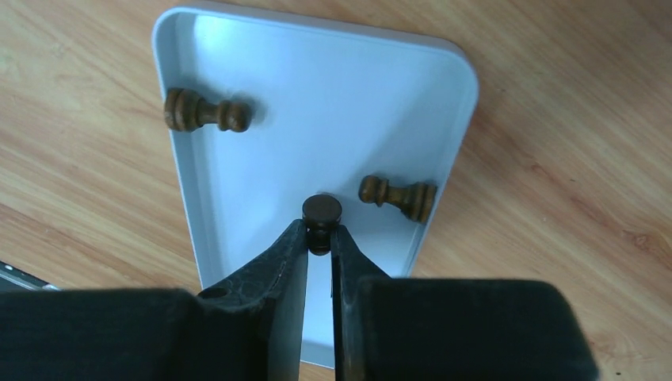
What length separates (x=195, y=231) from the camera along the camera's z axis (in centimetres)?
15.9

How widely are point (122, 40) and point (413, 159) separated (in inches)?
4.41

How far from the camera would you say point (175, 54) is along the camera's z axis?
11.4 cm

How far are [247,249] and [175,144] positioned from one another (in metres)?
0.066

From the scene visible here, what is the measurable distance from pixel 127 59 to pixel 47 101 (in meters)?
0.050

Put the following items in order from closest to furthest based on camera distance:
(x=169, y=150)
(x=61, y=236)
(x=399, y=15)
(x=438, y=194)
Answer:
(x=399, y=15) < (x=438, y=194) < (x=169, y=150) < (x=61, y=236)

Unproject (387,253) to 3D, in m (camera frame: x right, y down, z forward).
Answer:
(0.025, 0.030, 0.155)

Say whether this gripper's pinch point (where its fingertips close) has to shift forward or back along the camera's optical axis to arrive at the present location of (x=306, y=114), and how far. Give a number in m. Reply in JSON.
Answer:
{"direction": "back", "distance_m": 0.028}

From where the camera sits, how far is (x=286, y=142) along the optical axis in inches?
5.11

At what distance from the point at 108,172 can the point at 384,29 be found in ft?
0.461

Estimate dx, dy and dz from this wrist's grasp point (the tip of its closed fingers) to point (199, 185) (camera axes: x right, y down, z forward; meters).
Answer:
(-0.053, -0.019, 0.001)

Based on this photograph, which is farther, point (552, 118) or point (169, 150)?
point (169, 150)

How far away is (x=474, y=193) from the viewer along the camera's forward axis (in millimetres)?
129

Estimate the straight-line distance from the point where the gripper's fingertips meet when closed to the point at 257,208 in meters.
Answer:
0.030

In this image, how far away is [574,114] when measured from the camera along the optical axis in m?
0.106

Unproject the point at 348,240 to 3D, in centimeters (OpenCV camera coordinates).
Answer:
(0.5, 1.8, 11.7)

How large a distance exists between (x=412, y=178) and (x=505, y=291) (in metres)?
0.098

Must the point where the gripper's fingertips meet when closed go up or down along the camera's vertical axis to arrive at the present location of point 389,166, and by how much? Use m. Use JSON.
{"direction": "up", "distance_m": 0.026}

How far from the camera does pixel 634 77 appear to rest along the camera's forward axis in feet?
0.318

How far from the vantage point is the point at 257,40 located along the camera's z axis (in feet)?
0.353

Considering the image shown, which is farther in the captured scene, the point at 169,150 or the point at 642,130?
the point at 169,150

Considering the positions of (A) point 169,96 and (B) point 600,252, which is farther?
(B) point 600,252

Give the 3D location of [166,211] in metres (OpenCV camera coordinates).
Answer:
(-0.083, 0.011, 0.168)

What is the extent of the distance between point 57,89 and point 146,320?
15.1 cm

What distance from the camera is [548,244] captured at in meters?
0.137

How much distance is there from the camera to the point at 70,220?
18.8cm

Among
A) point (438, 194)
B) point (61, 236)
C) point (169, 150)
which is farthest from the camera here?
point (61, 236)
